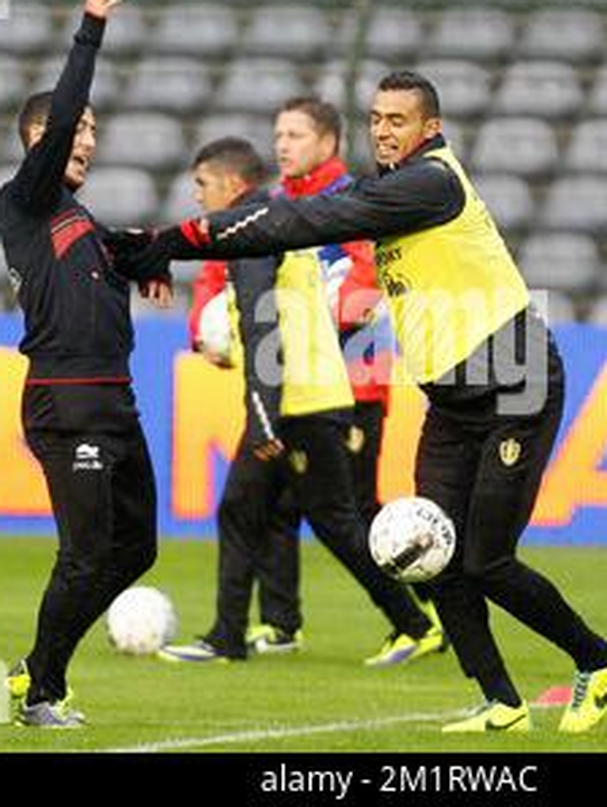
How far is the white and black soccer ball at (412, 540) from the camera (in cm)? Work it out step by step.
Endpoints: (412, 495), (412, 584)
Physical size ≈ 29.8 cm
Apparent size = 584 - 495 = 89 px
Focal length ≈ 2990 px
Distance = focal length × physical size / apparent size = 2990 × 29.8 / 89 = 1001.1 cm
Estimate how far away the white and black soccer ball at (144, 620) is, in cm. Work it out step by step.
Endpoints: (104, 620), (177, 620)
Physical size ≈ 32.4 cm
Apparent size = 177 - 104 = 73 px
Distance = focal length × physical size / apparent size = 2990 × 32.4 / 73 = 1327.1 cm
